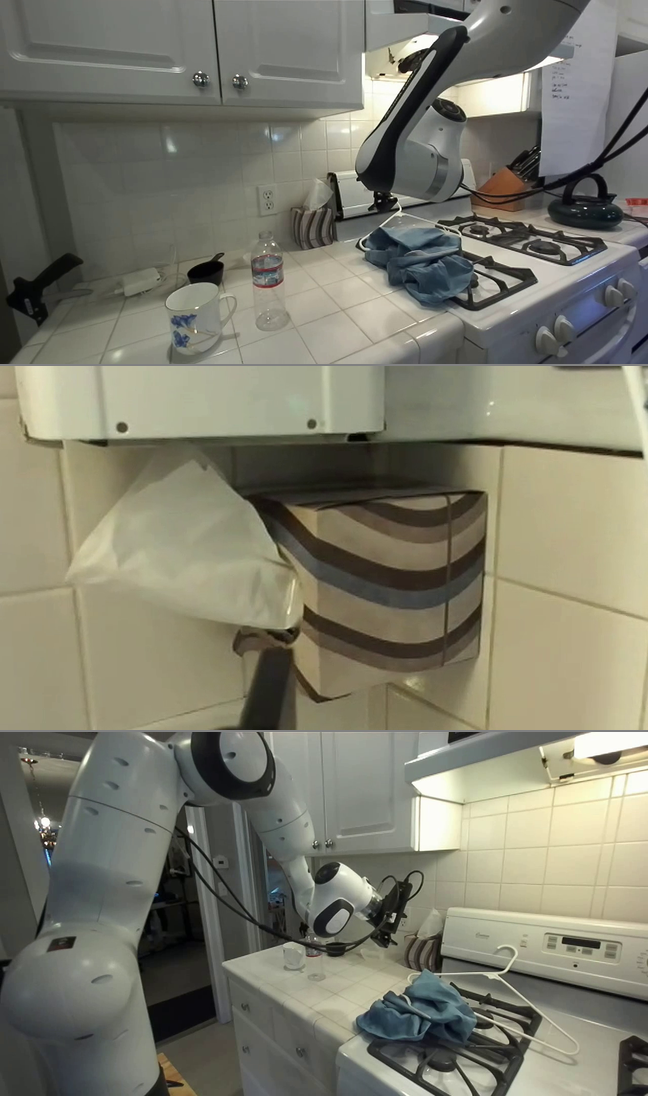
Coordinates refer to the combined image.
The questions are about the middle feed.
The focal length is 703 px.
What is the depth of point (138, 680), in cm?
46.1
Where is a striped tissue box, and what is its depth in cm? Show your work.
Pixel: (390, 587)
Opposite edges: (368, 498), (373, 684)
Span in the image = √((373 − 368)² + (684 − 498)²) = 186 px
Actual span ≈ 11.1 cm
Distance from the camera = focal length × actual span ÷ span in the image = 703 × 11.1 ÷ 186 = 42.0 cm
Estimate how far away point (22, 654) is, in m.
0.415
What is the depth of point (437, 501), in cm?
40.9
